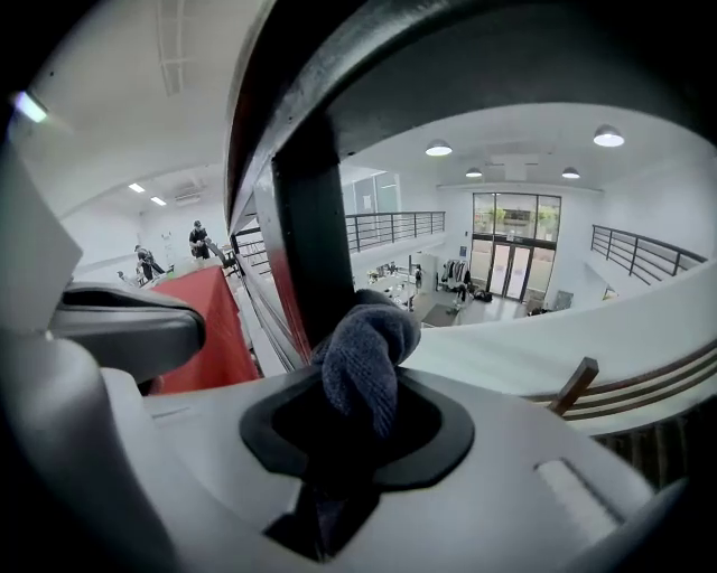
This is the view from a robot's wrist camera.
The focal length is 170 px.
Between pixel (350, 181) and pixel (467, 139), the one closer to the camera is pixel (467, 139).
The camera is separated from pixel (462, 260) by 6.67 metres.
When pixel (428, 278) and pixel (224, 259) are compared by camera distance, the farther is pixel (428, 278).
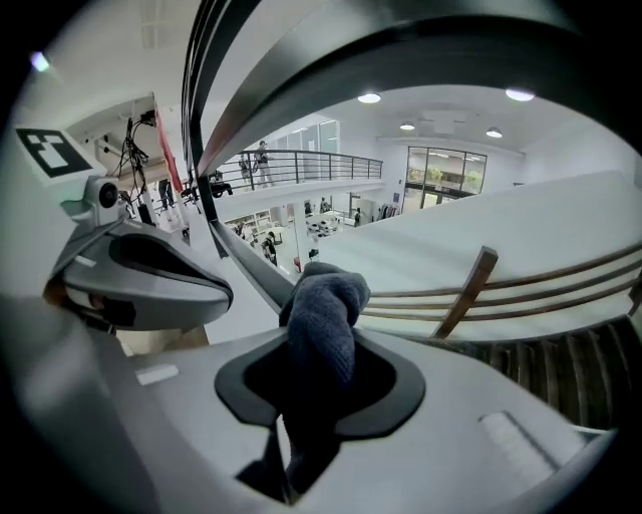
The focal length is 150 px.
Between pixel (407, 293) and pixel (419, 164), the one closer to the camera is pixel (407, 293).
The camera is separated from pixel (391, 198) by 6.83 metres.
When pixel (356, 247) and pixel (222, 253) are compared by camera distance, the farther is pixel (356, 247).
